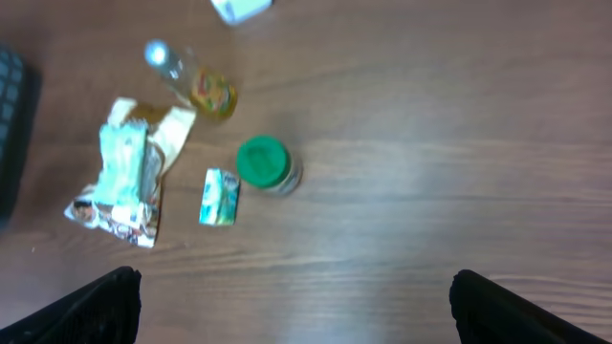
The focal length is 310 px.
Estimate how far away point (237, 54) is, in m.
0.52
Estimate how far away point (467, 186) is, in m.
0.40
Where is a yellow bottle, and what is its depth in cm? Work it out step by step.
Position in the image: (196, 81)
Edges: (177, 93), (199, 66)
Size in pixels = √((199 − 177)² + (93 − 66)²) = 35 px
True size ≈ 4.6 cm
Depth = focal length × true size ÷ size in pixels = 310 × 4.6 ÷ 35 = 40.7 cm
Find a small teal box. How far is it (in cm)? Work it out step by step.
Position in the image: (220, 195)
Edges: (215, 225), (225, 170)
Size in pixels = √((225 − 215)² + (225 − 170)²) = 56 px
True size ≈ 7.8 cm
Depth = focal length × true size ÷ size in pixels = 310 × 7.8 ÷ 56 = 43.2 cm
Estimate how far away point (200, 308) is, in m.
0.46
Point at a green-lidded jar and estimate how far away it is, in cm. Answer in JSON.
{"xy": [266, 164], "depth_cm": 38.1}
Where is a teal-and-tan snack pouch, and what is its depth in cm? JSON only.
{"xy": [125, 182], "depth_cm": 46.8}
